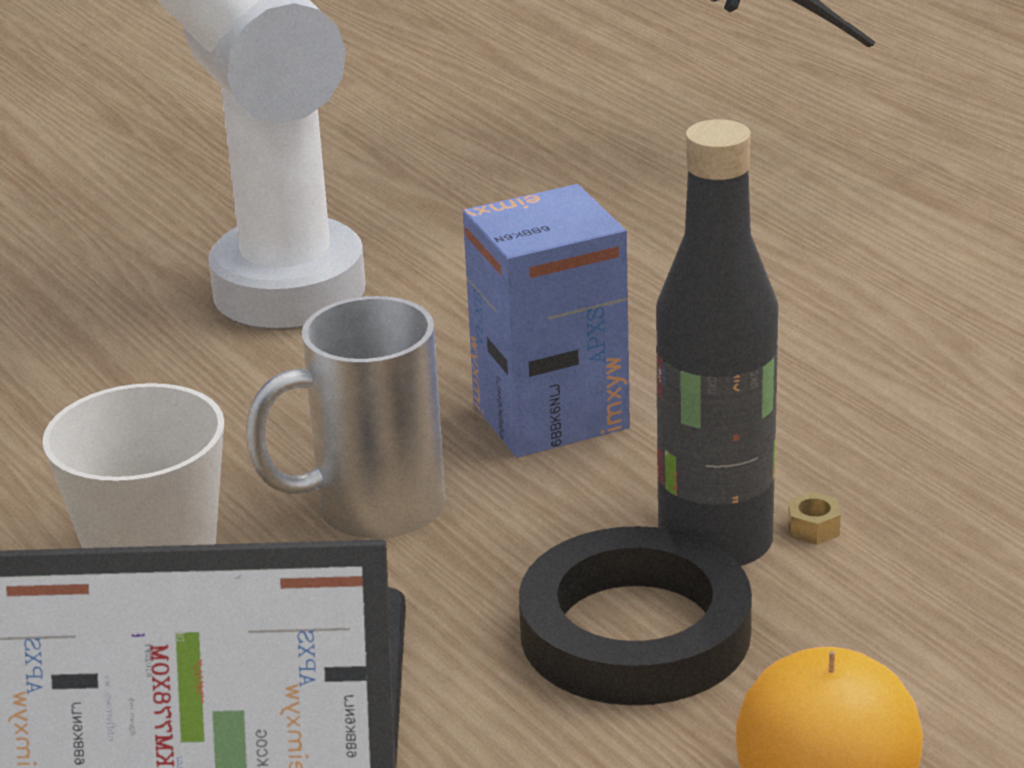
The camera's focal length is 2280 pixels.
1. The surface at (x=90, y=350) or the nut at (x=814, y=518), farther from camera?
The surface at (x=90, y=350).
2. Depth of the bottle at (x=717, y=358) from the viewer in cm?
110.4 cm.
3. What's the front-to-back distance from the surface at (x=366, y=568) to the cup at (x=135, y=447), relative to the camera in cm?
33.9 cm.
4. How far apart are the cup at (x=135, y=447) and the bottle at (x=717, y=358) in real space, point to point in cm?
31.5 cm.
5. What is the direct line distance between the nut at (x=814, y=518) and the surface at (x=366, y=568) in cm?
38.4 cm.
